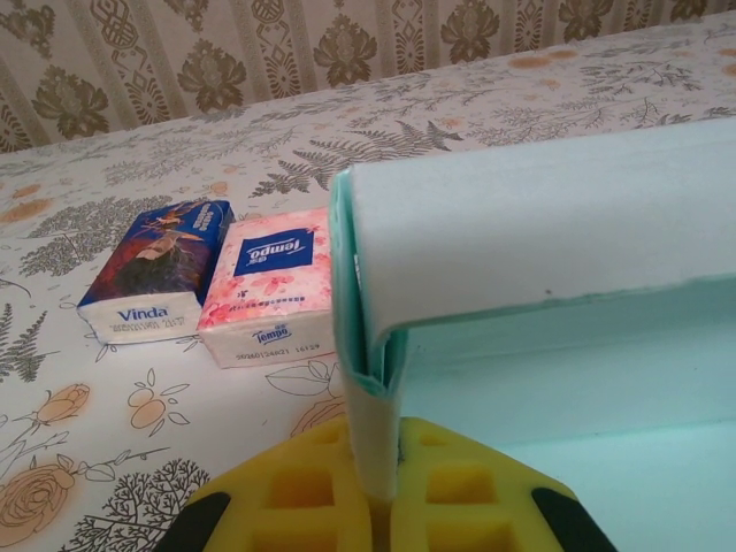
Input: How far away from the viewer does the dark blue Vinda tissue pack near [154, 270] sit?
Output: From the viewpoint of this photo, the dark blue Vinda tissue pack near [154, 270] is 190 mm away.
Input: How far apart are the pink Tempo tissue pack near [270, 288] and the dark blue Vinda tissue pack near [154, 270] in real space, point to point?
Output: In the real scene, the pink Tempo tissue pack near [270, 288] and the dark blue Vinda tissue pack near [154, 270] are separated by 57 mm, point to point.
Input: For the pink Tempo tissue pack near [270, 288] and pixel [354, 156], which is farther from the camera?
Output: Ranking the pink Tempo tissue pack near [270, 288] and pixel [354, 156] by depth, the farther comes out as pixel [354, 156].
